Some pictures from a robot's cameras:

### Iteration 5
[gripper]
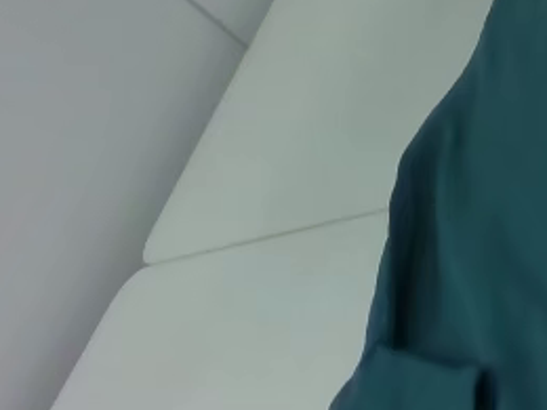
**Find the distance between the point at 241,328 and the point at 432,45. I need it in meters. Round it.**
0.20

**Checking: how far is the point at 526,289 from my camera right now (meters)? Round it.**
0.53

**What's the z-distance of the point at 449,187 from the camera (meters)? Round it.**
0.63


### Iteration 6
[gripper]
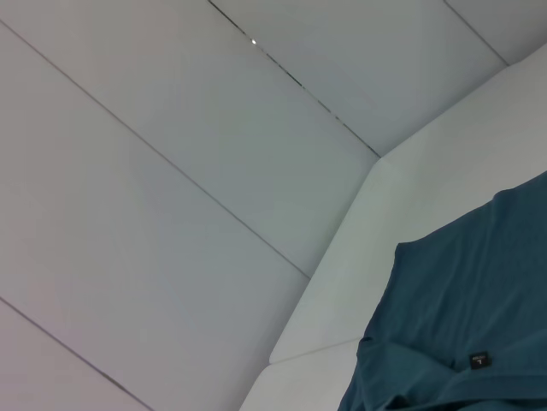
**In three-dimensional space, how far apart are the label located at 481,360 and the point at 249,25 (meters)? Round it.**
0.93


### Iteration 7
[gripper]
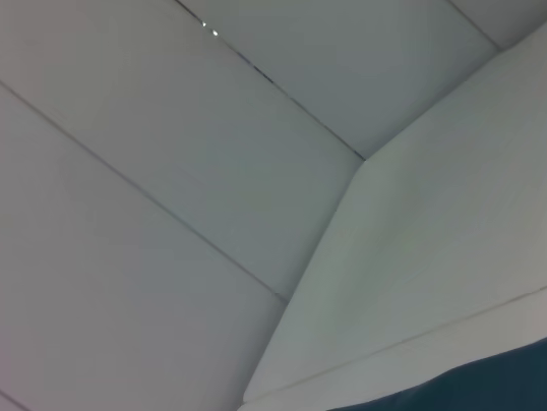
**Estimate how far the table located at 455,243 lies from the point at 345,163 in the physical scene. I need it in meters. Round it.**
0.62


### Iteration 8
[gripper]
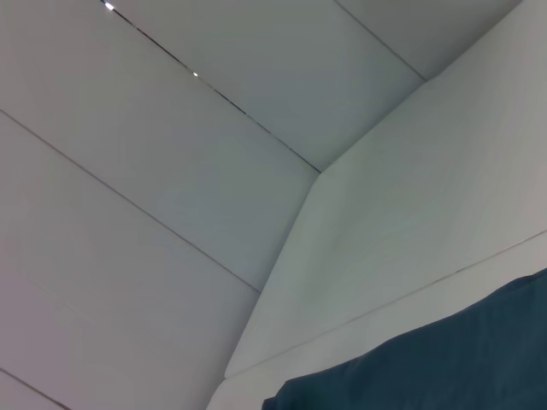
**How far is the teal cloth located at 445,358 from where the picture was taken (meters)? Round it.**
0.46

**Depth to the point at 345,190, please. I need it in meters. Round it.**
1.06

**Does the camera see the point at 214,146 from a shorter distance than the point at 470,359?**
no


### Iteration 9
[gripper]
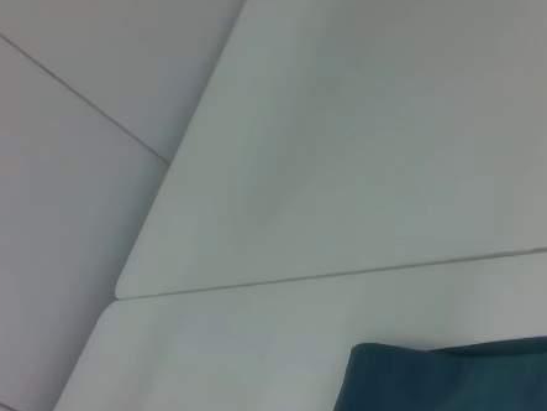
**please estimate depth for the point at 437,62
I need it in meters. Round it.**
0.70

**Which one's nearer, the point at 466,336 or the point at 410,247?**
point at 466,336

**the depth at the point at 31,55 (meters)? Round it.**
0.94

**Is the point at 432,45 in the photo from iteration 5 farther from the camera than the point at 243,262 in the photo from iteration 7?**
no

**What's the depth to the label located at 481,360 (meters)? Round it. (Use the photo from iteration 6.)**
0.45

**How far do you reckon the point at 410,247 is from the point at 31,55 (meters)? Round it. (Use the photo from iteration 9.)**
0.59

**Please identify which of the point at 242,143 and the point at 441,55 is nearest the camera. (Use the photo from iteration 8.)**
point at 441,55

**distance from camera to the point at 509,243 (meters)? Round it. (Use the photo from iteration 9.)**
0.51

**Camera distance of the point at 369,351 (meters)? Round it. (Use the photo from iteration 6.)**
0.64

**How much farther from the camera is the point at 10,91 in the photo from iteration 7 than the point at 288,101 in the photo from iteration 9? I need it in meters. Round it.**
0.16

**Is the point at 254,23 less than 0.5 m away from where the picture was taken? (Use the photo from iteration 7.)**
no

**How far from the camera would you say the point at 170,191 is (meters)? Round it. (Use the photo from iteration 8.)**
1.12

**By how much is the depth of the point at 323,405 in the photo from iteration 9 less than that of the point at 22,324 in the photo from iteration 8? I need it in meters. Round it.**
0.34

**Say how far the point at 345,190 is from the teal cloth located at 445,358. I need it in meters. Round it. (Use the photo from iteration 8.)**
0.63

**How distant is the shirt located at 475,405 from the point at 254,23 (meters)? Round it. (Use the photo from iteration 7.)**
0.88

